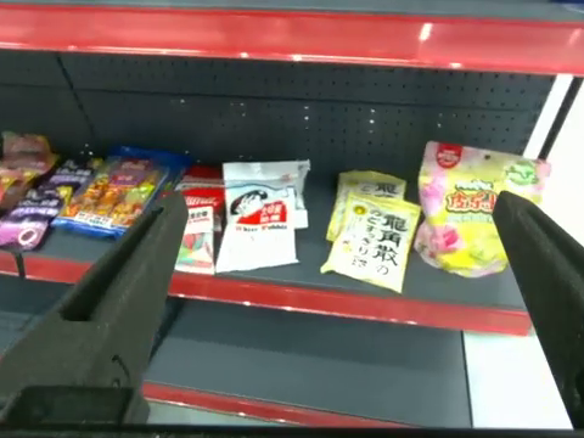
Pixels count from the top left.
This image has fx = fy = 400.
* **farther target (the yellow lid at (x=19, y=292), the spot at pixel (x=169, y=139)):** can't see any yellow lid
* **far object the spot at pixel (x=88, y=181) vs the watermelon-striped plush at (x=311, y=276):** no watermelon-striped plush in this image
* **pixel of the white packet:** (x=260, y=213)
